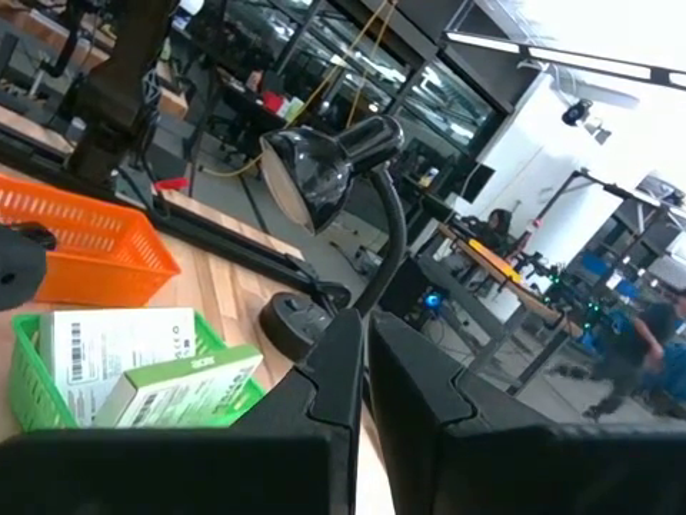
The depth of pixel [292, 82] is 12.3 ft.
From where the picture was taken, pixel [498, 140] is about 14.7 ft away.
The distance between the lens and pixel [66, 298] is 1.3 ft.
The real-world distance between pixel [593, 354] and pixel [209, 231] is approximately 13.4 ft.
